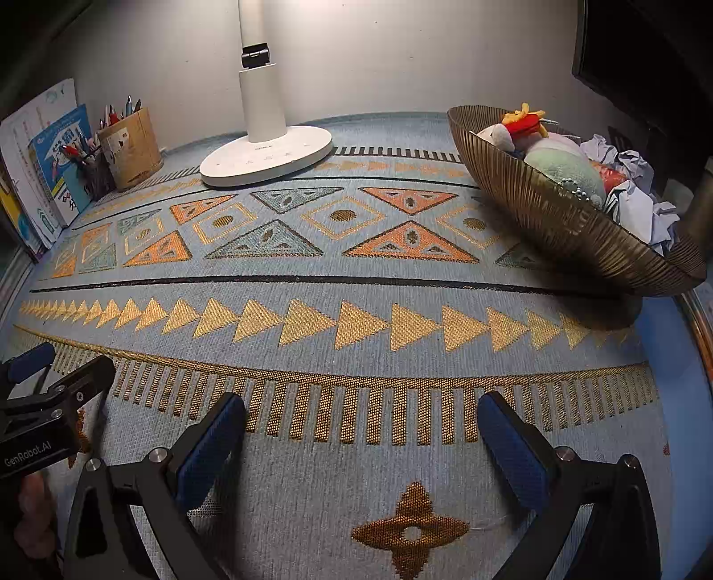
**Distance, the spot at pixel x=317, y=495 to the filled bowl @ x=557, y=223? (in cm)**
Roughly 16.9 centimetres.

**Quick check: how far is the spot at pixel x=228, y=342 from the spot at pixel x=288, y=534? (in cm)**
Best guess: 9.6 centimetres.

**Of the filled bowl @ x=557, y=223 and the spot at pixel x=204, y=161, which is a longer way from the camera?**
It would be the spot at pixel x=204, y=161.

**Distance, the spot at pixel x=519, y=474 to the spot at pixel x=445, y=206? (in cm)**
They're about 19.3 centimetres apart.

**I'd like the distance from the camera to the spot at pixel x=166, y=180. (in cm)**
27.2 centimetres.

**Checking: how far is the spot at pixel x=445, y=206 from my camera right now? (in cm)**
Its depth is about 20.0 centimetres.

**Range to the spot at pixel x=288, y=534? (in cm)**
The spot at pixel x=288, y=534 sits about 7.9 centimetres away.

